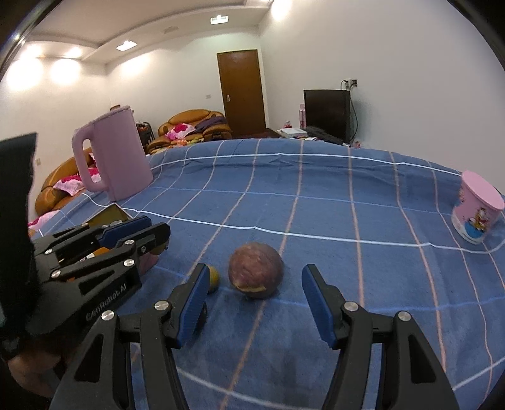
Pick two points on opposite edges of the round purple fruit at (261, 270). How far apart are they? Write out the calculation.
Real size ≈ 4.6 cm
Endpoints: (228, 269), (283, 272)
Size in pixels = √((283 - 228)² + (272 - 269)²) = 55 px
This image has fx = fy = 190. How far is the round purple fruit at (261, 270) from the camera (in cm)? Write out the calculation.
Depth = focal length × real size / size in pixels = 190 × 4.6 / 55 = 15.9 cm
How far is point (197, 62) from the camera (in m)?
3.006
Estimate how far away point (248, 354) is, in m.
0.124
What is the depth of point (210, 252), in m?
0.222
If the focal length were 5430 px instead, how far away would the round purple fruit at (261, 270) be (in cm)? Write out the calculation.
Depth = focal length × real size / size in pixels = 5430 × 4.6 / 55 = 454.1 cm
